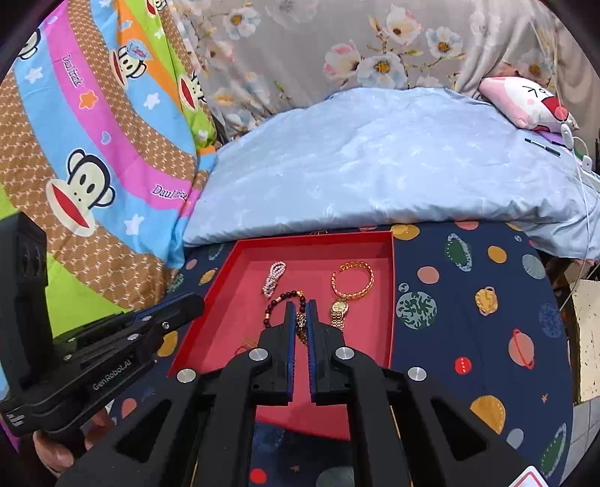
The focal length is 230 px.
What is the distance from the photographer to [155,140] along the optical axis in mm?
569

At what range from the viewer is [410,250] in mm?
309

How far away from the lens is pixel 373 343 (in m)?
0.235

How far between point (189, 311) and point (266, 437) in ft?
0.547

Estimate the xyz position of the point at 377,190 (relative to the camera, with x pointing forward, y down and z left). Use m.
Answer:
(0.375, -0.106, -0.131)

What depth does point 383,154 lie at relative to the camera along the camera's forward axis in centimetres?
46.7

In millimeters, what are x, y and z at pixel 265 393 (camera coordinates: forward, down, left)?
(65, 46, 12)

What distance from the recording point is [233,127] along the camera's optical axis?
102.8cm

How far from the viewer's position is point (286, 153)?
61.6 cm

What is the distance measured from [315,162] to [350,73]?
64.0 centimetres

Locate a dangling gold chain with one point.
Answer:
(300, 321)

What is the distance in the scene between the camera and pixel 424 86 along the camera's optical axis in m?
0.728

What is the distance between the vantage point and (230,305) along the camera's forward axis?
339 millimetres

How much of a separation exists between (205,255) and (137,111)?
585mm

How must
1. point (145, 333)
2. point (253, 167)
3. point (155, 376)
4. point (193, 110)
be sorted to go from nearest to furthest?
point (145, 333)
point (155, 376)
point (253, 167)
point (193, 110)

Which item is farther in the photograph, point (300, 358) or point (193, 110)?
point (193, 110)

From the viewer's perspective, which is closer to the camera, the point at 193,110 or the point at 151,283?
the point at 151,283

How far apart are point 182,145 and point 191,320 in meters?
0.695

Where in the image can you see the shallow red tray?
(391, 300)
